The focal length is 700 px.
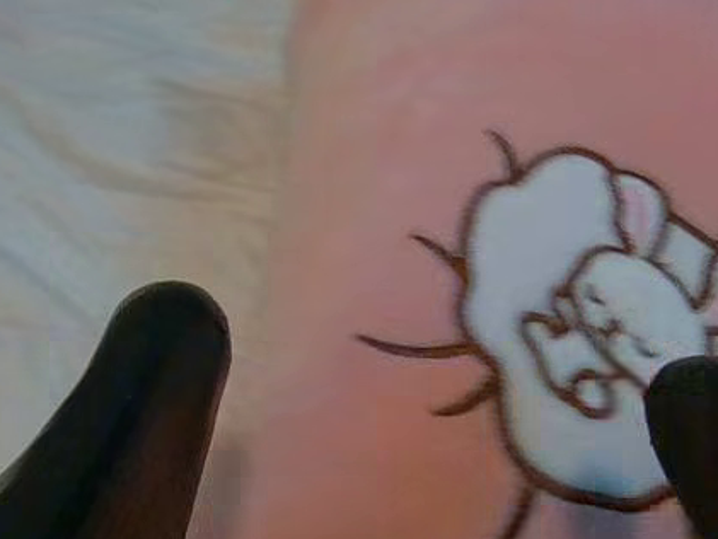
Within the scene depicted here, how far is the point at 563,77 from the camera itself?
0.200 meters

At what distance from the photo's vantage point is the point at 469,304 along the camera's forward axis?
161 mm

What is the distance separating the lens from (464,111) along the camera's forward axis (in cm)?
19.4

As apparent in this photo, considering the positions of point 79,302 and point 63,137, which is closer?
point 79,302

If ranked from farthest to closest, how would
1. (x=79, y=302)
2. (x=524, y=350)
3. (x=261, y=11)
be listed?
(x=261, y=11), (x=79, y=302), (x=524, y=350)

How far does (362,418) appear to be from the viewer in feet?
0.492

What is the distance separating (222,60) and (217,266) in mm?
183

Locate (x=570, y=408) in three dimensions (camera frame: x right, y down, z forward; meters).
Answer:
(0.046, 0.031, 0.152)

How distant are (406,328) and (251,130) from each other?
0.276 metres

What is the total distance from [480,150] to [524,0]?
68mm

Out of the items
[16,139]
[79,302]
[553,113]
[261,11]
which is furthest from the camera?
[261,11]

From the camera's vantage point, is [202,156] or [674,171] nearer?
[674,171]

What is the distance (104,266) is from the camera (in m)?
0.328

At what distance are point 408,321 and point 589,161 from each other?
0.209 feet

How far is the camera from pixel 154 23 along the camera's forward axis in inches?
19.11

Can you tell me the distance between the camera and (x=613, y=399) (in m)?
0.154

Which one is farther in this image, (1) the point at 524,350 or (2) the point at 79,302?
(2) the point at 79,302

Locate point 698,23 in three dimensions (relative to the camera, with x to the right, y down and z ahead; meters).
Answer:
(0.103, -0.074, 0.214)

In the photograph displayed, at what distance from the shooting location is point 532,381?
15.4cm

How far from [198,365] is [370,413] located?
0.222ft

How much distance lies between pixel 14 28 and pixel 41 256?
21.4 centimetres

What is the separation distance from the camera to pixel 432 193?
0.178 metres

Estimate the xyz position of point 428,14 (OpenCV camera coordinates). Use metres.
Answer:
(0.022, -0.081, 0.230)
